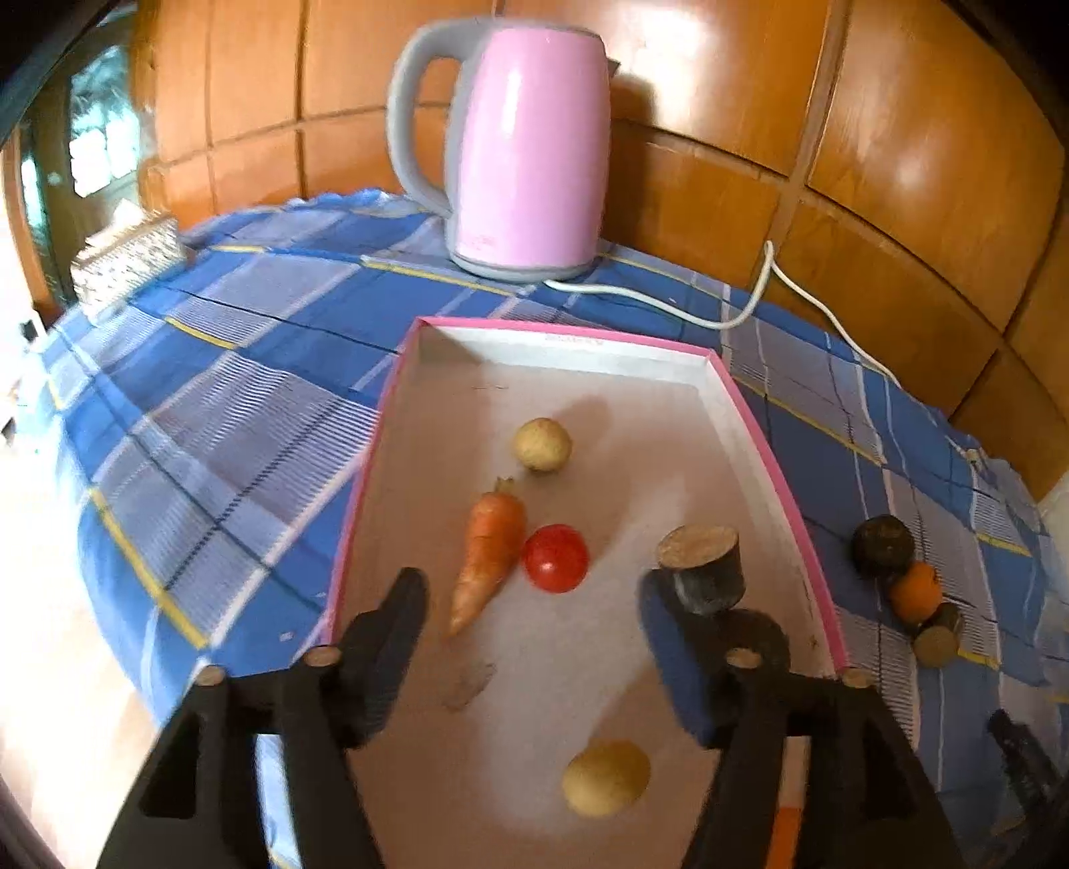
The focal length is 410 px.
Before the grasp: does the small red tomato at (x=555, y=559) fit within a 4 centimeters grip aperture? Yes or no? yes
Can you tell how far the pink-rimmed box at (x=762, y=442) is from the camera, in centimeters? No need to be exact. about 19 centimeters
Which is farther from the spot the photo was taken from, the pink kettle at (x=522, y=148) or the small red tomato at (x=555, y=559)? the pink kettle
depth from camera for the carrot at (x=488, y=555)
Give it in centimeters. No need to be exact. about 15 centimeters
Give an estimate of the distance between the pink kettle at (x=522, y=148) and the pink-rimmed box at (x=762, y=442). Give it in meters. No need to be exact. about 0.27 meters
